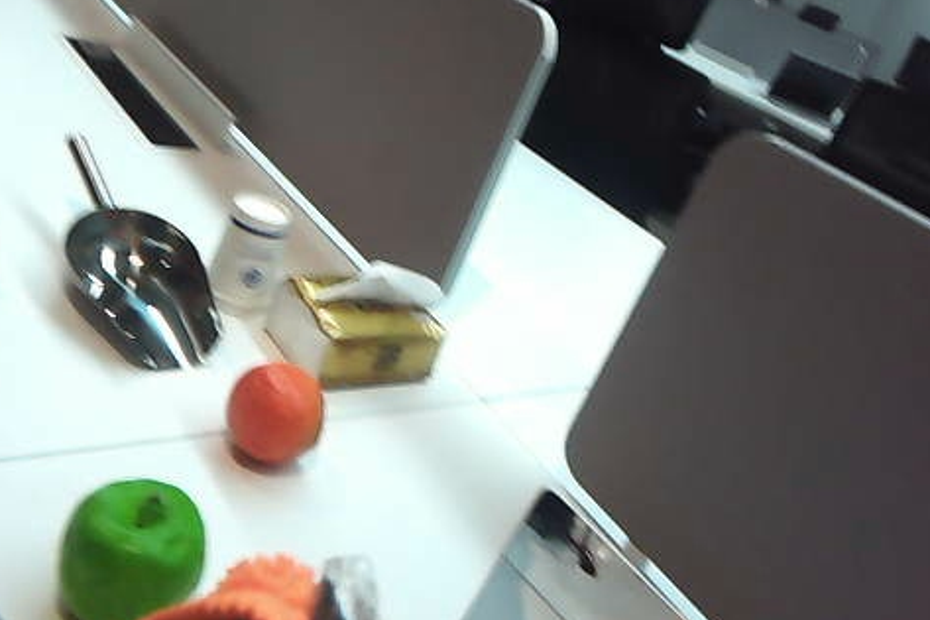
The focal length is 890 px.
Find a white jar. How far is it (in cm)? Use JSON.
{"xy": [248, 266], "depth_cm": 82.5}
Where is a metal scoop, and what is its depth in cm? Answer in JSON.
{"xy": [138, 286], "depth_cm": 76.6}
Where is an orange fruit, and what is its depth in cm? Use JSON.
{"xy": [274, 400], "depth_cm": 63.7}
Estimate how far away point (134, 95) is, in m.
1.25
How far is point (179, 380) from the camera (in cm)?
72.4
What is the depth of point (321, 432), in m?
0.67
